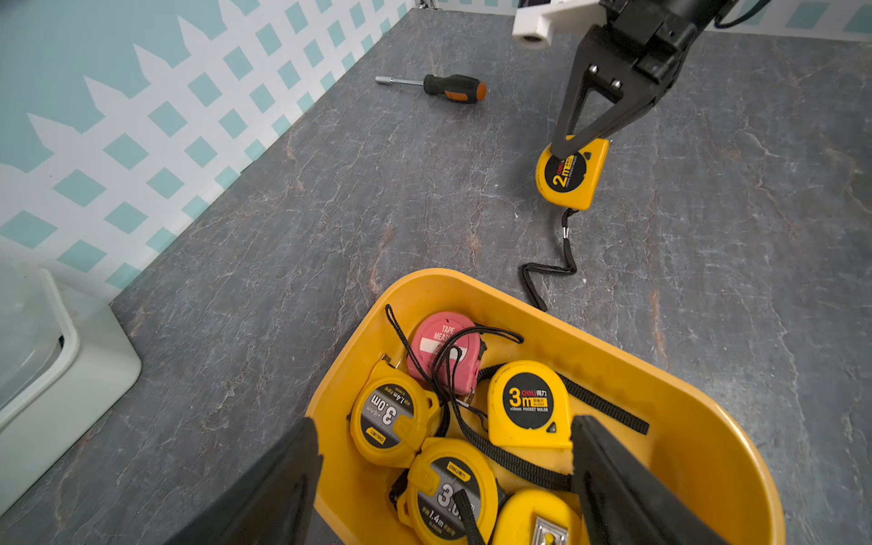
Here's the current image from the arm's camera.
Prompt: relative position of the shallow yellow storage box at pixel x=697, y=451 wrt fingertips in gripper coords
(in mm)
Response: right 151, down 85 and forward 51

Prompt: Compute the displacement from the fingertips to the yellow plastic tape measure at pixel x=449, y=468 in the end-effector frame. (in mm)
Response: right 6, down 110 and forward 57

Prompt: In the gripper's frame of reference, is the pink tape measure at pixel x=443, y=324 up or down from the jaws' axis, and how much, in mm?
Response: down 70

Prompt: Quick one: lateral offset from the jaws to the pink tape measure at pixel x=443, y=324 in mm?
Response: right 3

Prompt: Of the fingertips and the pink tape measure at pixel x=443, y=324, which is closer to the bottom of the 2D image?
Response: the fingertips

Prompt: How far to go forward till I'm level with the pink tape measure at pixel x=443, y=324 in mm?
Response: 144

